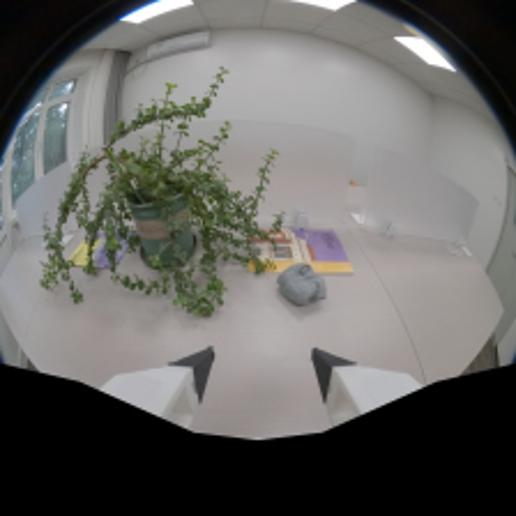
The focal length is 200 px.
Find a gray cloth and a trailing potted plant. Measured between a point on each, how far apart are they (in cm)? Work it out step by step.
Gray cloth: at (298, 284), depth ≈ 36.4 cm
Trailing potted plant: at (155, 194), depth ≈ 29.7 cm
Offset across the image ≈ 29.3 cm
Depth offset = 36.4 − 29.7 = 6.7 cm
Total distance = √(offset across the image² + depth offset²) = √(29.3² + 6.7²) = 30.1 cm
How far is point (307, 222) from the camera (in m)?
0.581
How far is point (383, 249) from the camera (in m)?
0.549
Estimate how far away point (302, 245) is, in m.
0.531
